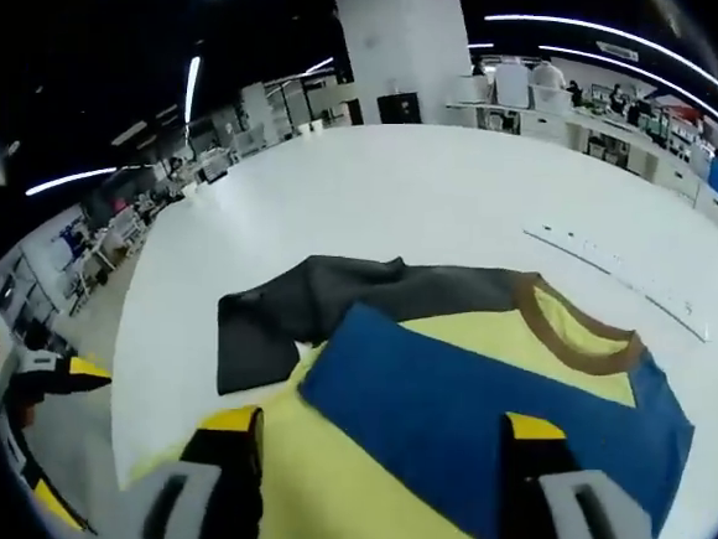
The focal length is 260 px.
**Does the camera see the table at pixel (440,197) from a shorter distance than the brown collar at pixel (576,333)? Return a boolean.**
false

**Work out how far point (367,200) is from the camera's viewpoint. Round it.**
about 43 cm

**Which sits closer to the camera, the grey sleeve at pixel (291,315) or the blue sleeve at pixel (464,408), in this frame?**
the blue sleeve

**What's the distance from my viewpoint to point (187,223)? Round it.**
about 65 cm

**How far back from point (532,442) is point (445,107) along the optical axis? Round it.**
about 207 cm

